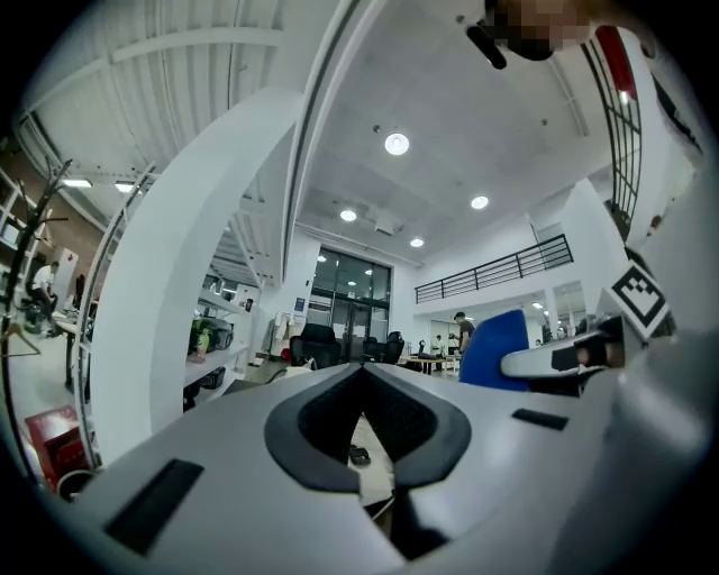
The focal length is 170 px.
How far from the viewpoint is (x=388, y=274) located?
7.831 meters

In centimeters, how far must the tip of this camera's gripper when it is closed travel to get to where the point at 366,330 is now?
678.5

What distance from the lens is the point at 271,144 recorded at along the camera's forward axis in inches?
27.62

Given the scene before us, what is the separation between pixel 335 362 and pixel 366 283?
18.816 ft

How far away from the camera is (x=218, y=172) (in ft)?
1.329

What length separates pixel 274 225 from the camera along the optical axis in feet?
7.143

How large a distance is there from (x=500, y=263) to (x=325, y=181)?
21.144ft

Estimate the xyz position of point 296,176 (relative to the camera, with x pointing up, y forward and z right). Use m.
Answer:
(1.207, 1.697, -0.714)

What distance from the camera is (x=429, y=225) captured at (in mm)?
6327

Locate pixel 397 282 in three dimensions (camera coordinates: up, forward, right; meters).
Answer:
(0.003, 7.488, 1.717)

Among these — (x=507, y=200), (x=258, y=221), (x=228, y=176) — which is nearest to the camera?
(x=228, y=176)

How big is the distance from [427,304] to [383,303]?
73.63 inches

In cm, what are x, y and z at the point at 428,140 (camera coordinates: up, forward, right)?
(378.2, 357.2, 186.2)

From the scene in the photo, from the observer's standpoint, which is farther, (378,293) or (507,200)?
(378,293)

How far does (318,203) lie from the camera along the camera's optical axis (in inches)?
243.68

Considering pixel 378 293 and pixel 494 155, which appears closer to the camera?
pixel 494 155

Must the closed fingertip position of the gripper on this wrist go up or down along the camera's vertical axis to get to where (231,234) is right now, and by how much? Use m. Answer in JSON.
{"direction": "up", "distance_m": 0.363}

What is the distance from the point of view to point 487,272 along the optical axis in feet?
16.299

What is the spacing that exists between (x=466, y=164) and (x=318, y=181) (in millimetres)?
4728

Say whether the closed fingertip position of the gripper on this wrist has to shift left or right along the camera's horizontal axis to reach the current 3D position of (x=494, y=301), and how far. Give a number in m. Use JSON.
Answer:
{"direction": "right", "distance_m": 4.234}

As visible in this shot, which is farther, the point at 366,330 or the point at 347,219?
the point at 366,330

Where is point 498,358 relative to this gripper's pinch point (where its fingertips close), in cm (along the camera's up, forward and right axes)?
(-3.0, 3.6, 14.4)

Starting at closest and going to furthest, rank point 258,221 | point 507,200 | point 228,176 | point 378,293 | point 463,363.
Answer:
point 463,363, point 228,176, point 258,221, point 507,200, point 378,293

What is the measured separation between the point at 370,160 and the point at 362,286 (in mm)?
4675

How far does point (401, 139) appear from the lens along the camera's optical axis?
115.72 inches

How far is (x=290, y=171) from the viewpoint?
1.447 m

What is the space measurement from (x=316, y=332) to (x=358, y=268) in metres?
5.773
